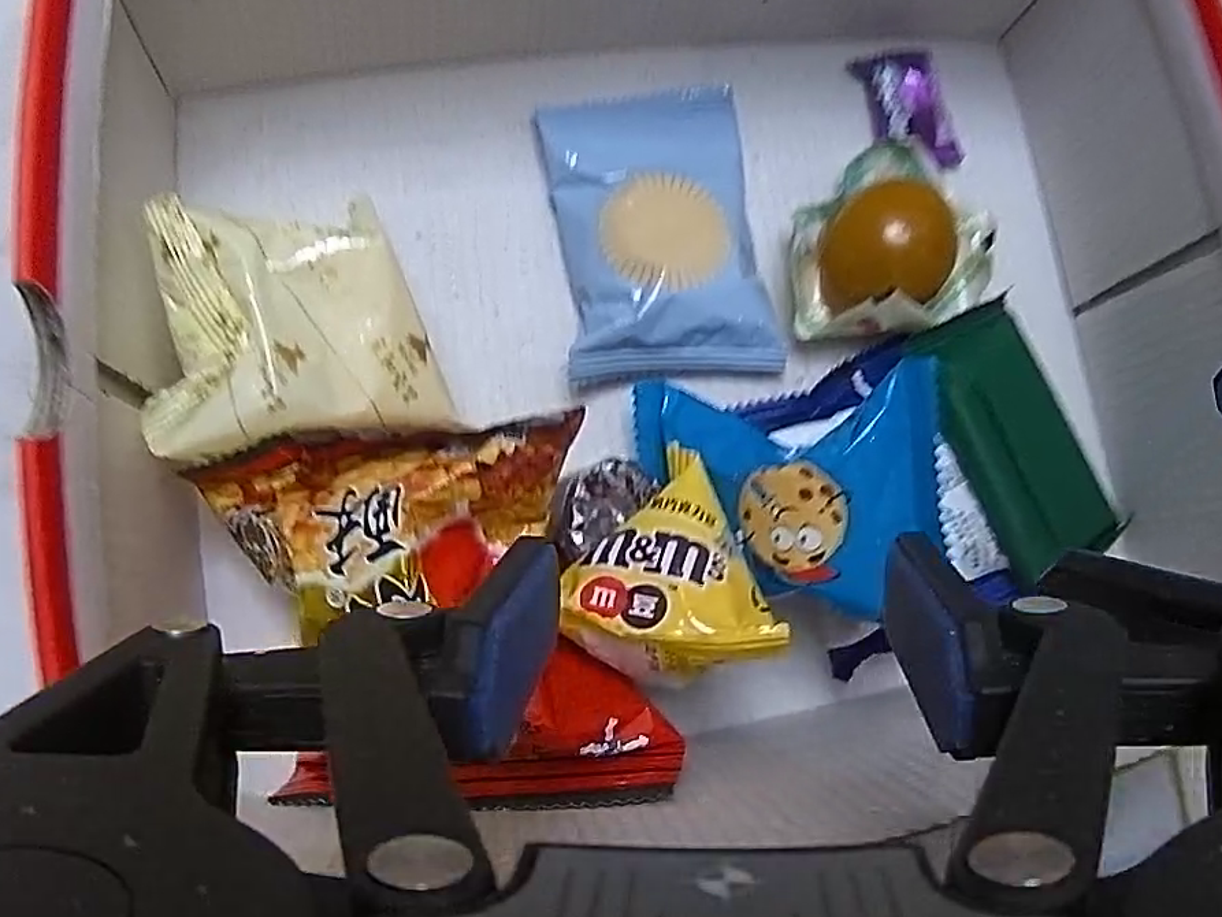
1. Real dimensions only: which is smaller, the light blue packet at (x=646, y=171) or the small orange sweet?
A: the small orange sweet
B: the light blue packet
A
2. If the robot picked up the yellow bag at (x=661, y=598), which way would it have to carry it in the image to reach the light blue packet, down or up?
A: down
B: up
B
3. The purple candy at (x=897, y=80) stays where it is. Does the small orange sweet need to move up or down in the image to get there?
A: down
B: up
B
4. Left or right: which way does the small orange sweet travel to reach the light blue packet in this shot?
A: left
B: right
A
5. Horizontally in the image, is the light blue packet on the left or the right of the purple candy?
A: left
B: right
A
